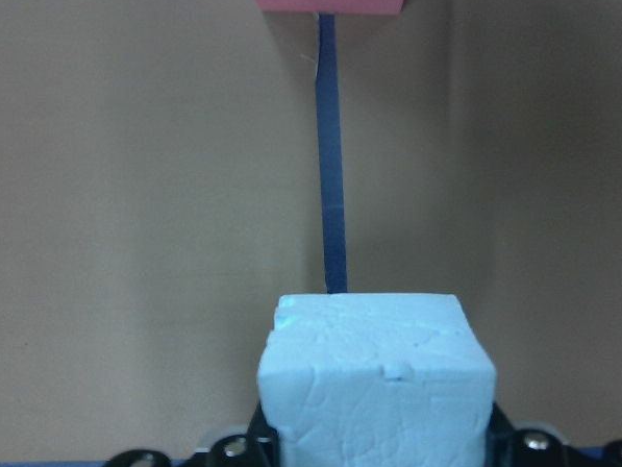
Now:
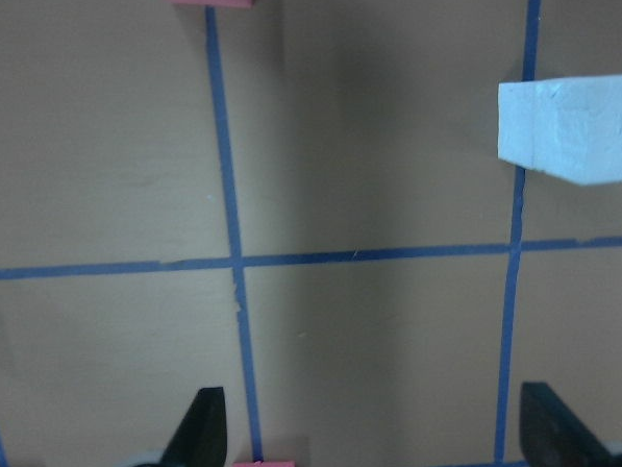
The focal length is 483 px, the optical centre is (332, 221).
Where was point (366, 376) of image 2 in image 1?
out of view
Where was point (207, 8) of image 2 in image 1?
[322, 17]
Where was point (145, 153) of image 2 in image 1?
[202, 263]
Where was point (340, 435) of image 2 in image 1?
out of view
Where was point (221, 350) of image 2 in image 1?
out of view
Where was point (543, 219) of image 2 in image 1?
out of view
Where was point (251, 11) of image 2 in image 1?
[399, 20]
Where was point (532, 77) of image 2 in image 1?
out of view
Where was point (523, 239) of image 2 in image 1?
out of view
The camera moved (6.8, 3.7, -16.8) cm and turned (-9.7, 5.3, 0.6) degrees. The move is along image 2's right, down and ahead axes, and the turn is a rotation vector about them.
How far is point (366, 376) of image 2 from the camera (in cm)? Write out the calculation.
Match in image 1: out of view, so can't triangulate
Depth ≈ 45.1 cm
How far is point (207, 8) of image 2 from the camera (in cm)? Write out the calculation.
Match in image 1: (322, 17)
Lens distortion: small
With the camera's turn undone = (322, 17) rotated by (9.7, -5.3, -0.6) degrees = (271, -89)
Disparity in y = -89 - 8 = -97 px
Pixels from centre = -89 - 221 = -310 px
Depth = (focal length · move down - pixels from centre · move ahead) / disparity = (483 · 3.7 - (-310) · (-16.8)) / (-97) = (1787.1 - 5208) / (-97) = -3420.9 / (-97) = 35.3 cm
